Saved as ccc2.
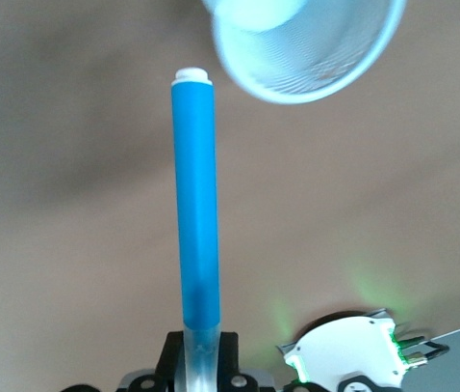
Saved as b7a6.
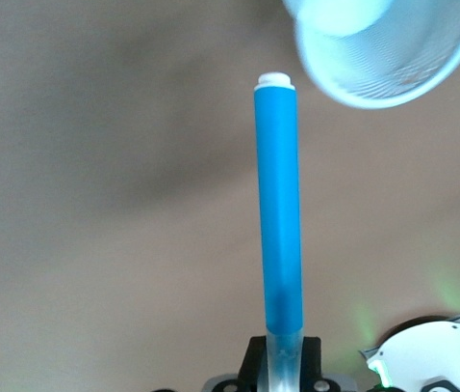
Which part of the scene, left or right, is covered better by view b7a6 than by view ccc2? left
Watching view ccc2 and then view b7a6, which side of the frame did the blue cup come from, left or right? left
